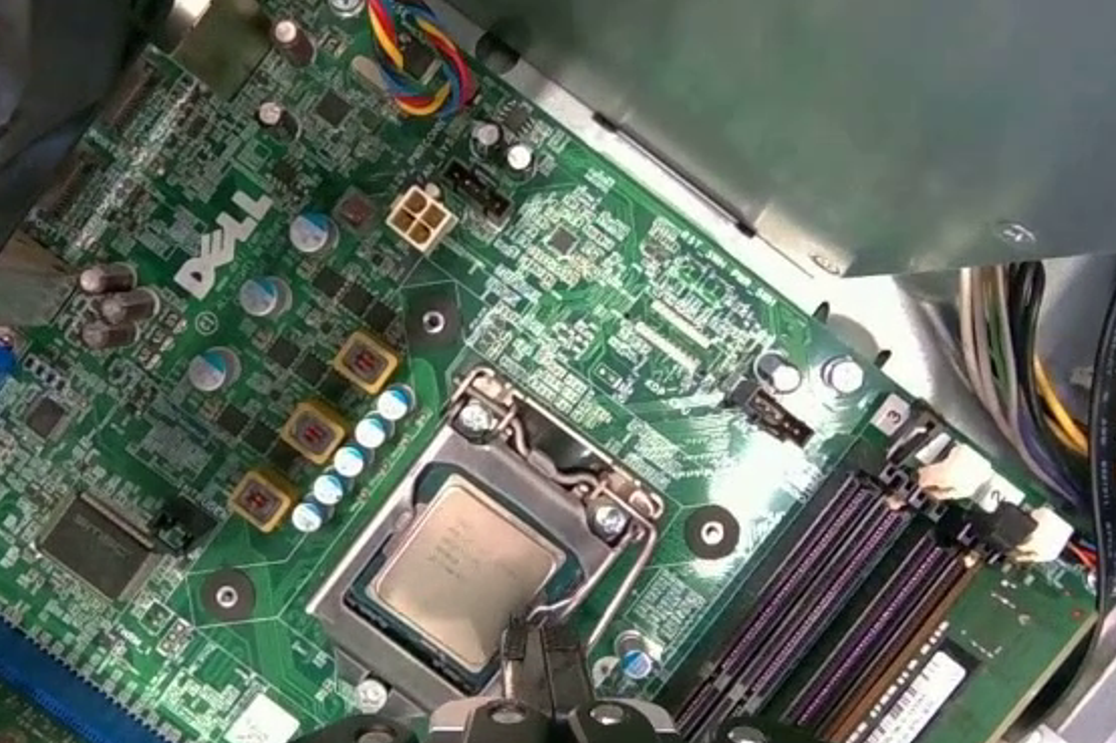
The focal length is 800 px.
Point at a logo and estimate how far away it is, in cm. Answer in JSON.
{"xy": [198, 272], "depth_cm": 17.2}
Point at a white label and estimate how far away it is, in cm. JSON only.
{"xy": [264, 725], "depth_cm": 17.6}
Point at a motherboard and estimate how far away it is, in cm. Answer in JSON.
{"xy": [381, 383], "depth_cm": 16.5}
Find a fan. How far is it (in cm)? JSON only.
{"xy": [41, 5], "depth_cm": 10.4}
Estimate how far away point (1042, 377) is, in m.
0.16
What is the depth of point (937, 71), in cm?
8.5
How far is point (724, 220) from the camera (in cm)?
17.7
